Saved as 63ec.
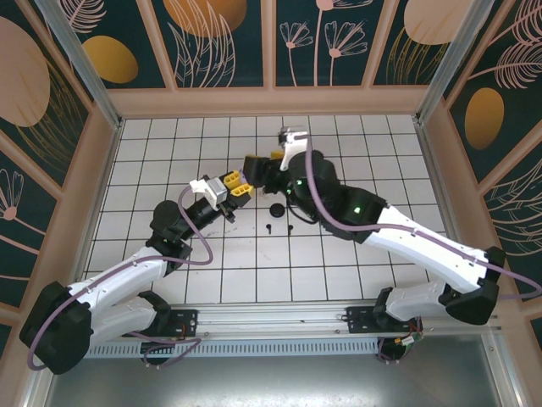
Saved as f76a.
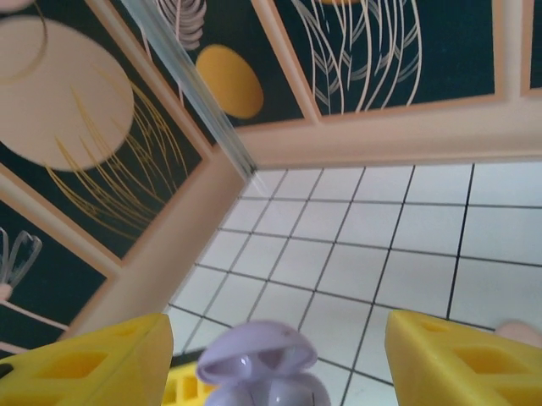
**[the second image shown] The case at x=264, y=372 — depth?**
123 millimeters

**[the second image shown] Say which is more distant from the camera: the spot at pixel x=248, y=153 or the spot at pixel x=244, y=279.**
The spot at pixel x=248, y=153

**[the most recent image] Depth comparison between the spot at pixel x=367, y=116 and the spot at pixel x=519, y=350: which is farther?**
The spot at pixel x=367, y=116

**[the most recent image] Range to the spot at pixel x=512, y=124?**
539 millimeters

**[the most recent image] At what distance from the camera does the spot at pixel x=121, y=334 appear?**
77 millimeters

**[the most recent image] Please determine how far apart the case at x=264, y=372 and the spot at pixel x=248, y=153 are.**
820 millimeters

